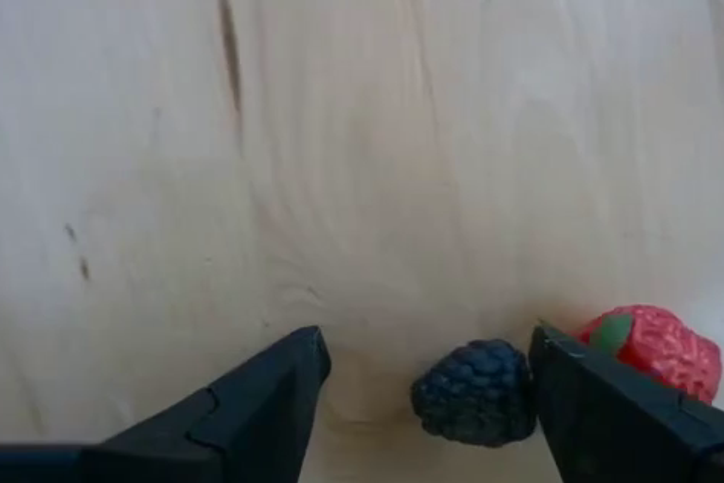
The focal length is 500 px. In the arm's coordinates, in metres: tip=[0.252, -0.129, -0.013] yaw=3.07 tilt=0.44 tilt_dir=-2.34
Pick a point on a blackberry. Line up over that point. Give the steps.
Blackberry: pixel (475, 393)
Going straight down, the gripper lands at: (413, 348)
Gap right in the image ~ 0.010 m
Gap up in the image ~ -0.009 m
Image right, in the arm's axes = (cos(yaw), sin(yaw)) = (cos(3.07), sin(3.07)) = (-0.997, 0.072)
Image up, in the arm's axes = (-sin(yaw), cos(yaw)) = (-0.072, -0.997)
Move = gap right * image right + gap up * image up = 0.010 * (-0.997, 0.072) + (-0.009) * (-0.072, -0.997) = (-0.009, 0.010) m
Goal = tip + move = (0.252, -0.129) + (-0.009, 0.010) = (0.243, -0.119) m
Distance to move = sqrt((-0.009)**2 + 0.010**2) = 0.013 m
Already lined up (within 0.02 m)? 0.013 < 0.02, so yes
